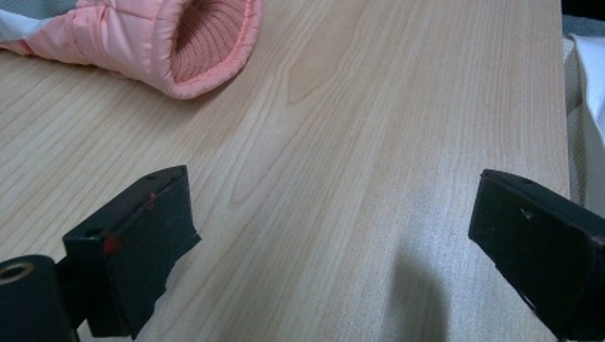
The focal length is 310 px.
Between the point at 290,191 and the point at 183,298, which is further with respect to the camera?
the point at 290,191

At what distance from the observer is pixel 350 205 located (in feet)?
0.41

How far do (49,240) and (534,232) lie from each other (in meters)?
0.16

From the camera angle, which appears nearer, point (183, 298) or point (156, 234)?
point (156, 234)

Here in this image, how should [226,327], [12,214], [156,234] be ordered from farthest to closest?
[12,214]
[226,327]
[156,234]

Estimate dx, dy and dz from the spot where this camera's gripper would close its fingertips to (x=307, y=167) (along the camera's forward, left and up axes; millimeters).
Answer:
(21, 7, 9)

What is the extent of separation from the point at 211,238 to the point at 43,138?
0.319 feet

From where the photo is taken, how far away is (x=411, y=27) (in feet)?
0.61

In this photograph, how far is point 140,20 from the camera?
122 mm

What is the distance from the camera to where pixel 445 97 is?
157 millimetres

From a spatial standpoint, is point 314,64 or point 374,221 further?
point 314,64

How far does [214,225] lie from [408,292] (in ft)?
0.25

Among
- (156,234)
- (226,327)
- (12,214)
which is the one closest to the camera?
(156,234)

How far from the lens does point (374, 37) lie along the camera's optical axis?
182mm

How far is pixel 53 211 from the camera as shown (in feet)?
0.40

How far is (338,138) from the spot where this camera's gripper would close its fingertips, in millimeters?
37

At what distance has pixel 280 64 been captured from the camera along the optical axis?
0.17 metres

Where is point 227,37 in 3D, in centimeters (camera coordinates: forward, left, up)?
(16.1, 3.9, 7.0)

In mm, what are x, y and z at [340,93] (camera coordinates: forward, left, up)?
(158, -19, 40)

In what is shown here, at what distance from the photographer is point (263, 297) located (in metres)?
0.11

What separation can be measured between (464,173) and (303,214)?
72 millimetres

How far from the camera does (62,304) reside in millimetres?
52

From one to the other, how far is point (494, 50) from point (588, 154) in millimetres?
73

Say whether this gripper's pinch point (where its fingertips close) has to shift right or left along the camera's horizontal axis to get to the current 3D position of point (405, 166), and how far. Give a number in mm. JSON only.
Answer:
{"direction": "right", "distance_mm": 35}

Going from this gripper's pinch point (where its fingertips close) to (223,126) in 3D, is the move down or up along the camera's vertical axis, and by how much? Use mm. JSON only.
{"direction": "up", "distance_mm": 29}

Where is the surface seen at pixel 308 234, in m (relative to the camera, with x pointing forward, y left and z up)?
(0.118, -0.002, -0.024)

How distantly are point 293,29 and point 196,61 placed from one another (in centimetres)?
7.0
